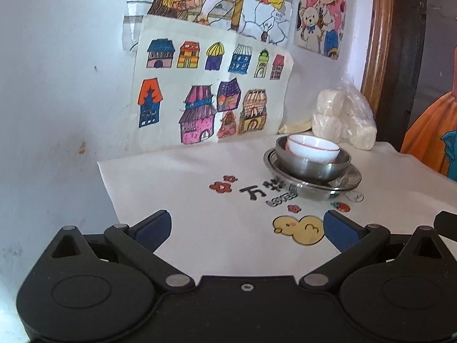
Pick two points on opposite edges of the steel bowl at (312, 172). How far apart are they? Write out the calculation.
Real size: about 10.8 cm
Opposite edges: (277, 154), (346, 169)
Apparent size = sqrt((346 - 277)^2 + (169 - 154)^2) = 71 px
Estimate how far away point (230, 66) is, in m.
0.429
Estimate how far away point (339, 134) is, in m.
0.614
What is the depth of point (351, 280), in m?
0.055
